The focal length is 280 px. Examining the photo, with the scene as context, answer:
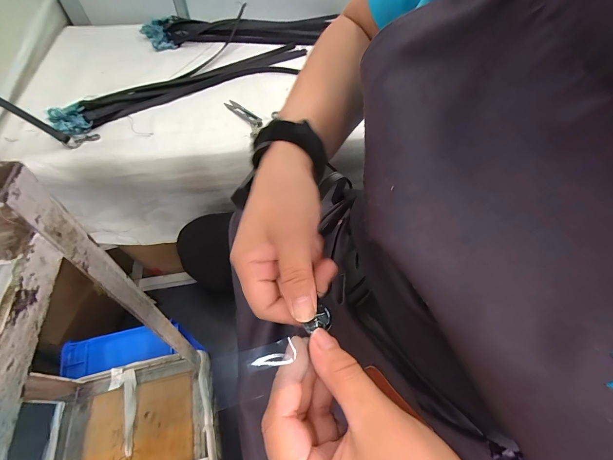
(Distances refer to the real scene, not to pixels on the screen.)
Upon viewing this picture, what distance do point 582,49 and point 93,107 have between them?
636 millimetres

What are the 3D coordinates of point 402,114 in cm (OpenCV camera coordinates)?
(5.4, -6.6, 15.8)

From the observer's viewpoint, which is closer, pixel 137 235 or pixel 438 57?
pixel 438 57

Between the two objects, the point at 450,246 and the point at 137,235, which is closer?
the point at 450,246

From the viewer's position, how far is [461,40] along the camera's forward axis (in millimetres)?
148

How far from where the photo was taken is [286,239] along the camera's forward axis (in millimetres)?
176

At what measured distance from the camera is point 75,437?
47.6 centimetres

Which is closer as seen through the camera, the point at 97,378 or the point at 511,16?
the point at 511,16

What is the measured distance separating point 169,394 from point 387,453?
1.747ft

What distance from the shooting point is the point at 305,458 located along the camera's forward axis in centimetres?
12.6

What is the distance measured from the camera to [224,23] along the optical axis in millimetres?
715

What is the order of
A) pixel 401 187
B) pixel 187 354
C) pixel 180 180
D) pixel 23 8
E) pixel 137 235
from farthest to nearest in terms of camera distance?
pixel 23 8, pixel 137 235, pixel 180 180, pixel 187 354, pixel 401 187

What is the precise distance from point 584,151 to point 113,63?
33.97 inches

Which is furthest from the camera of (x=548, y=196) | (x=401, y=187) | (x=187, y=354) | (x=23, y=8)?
(x=23, y=8)

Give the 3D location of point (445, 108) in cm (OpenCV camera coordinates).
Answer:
(7.3, -6.4, 14.7)

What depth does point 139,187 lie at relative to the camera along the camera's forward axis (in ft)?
1.653

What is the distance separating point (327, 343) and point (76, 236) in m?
0.171

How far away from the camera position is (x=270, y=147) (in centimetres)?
21.0

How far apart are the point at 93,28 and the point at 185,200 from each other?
581 millimetres

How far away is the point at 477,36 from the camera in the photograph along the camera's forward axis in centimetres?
14.4

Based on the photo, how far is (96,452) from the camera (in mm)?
468

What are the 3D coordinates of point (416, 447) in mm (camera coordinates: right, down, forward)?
(50, 98, 126)

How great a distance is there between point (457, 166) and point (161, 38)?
0.858m
